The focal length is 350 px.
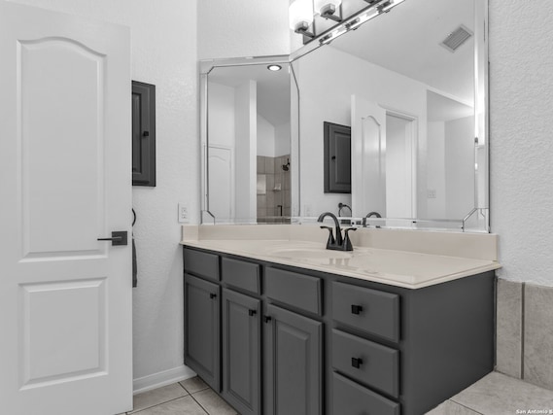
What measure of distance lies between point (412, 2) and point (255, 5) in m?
1.26

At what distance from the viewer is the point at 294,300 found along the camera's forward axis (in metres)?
1.41

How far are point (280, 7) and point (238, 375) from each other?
2.40 meters

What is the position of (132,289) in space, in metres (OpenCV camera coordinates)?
(-0.87, 0.49, 2.15)

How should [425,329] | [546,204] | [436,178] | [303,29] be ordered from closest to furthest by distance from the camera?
[425,329]
[546,204]
[436,178]
[303,29]

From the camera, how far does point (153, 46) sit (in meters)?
2.27

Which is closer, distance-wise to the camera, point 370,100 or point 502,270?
point 502,270

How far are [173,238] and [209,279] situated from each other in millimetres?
466

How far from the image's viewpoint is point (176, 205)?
2.36 meters

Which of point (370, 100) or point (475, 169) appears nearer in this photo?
point (475, 169)

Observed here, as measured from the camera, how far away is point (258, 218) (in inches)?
95.8

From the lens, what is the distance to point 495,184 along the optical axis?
4.43 ft

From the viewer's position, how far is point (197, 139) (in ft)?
8.07

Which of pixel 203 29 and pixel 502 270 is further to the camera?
pixel 203 29

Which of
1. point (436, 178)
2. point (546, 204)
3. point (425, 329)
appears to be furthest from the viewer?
point (436, 178)

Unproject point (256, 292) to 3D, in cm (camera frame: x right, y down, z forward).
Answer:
(-9, 39, 164)

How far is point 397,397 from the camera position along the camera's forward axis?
101cm

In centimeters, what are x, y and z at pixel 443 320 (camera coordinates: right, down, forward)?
(53, 36, 110)

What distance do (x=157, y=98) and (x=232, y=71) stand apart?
56 centimetres

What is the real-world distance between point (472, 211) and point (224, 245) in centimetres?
131

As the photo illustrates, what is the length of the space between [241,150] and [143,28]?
97 cm

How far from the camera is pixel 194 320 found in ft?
7.28

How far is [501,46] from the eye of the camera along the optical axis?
133cm
